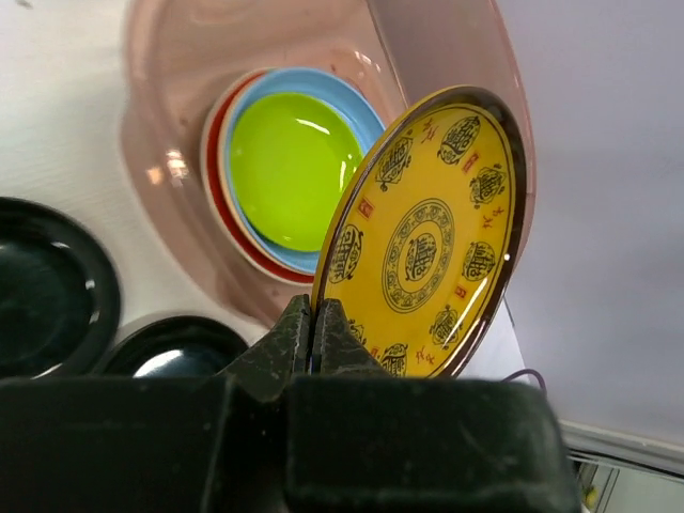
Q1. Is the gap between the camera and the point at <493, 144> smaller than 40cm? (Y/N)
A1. Y.

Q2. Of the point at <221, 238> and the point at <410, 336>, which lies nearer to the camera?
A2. The point at <410, 336>.

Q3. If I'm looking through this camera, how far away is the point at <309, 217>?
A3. 41cm.

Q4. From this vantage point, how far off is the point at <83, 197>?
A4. 33cm.

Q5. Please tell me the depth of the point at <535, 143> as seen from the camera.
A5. 55cm.

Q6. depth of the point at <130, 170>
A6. 35cm.

